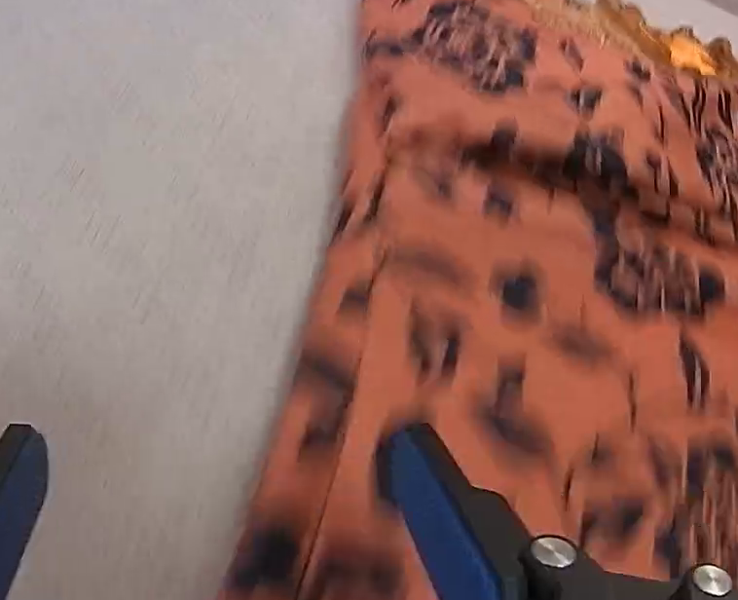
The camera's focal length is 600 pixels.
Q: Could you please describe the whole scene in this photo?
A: A piece of orange fabric with a dark, blurry pattern lies across a pale grey surface, with a golden, wavy-edged item at the top right. Parts of a blue and black gripper show along the bottom of the view. The picture is somewhat blurred.
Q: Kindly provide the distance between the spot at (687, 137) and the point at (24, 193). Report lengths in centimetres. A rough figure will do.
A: 33
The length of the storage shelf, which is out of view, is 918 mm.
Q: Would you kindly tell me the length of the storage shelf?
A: 918 mm
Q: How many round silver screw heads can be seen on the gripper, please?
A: Two
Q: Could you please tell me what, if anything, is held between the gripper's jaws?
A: Nothing; the jaws are open
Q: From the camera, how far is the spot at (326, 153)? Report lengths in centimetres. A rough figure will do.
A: 26
